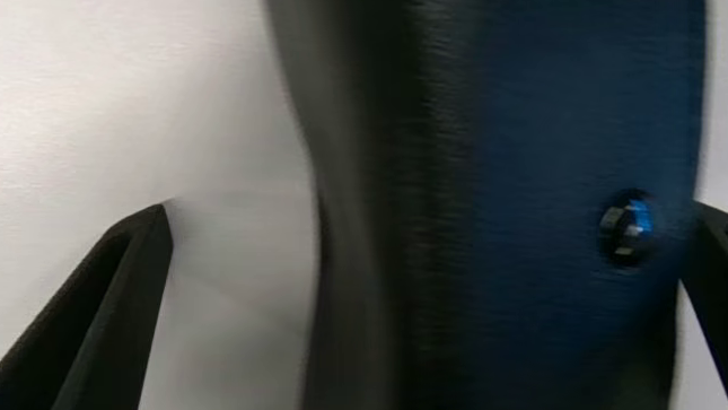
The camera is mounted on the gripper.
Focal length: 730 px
Input: Let me know the depth of point 224,67. (in millimeters) Leave out the unit.
Output: 126
Input: If I drew a straight line from point 224,67 to point 371,64, how long would it be? (in millimeters) Leave out the unit.
Output: 58
Input: What's the camera depth reading for point 279,157? (in millimeters) Leave out the unit.
Output: 129
Input: What depth does the camera see point 272,313 at? (in millimeters) Leave out the unit.
Output: 133
Input: For point 371,64 and point 59,242, whose distance to the camera is larger?
Output: point 59,242
Input: Please tell me the depth of point 261,339 as seen from the camera. (in millimeters) Leave out the unit.
Output: 133
